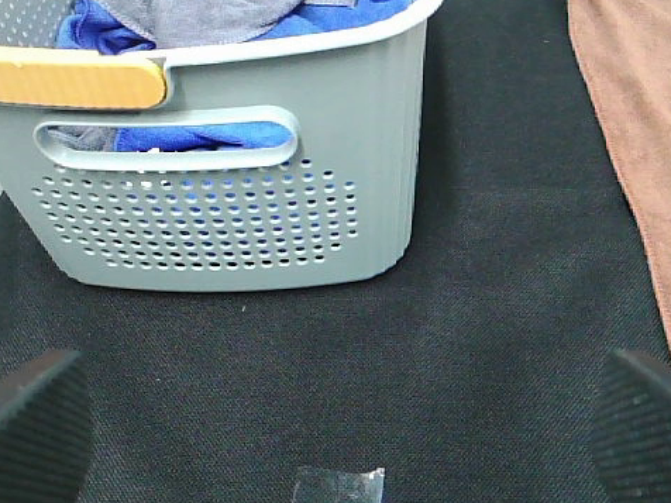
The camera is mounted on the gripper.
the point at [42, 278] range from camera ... 45.6 cm
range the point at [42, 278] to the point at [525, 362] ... 30.5 cm
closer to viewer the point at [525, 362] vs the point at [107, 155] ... the point at [107, 155]
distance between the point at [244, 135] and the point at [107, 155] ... 8.7 cm
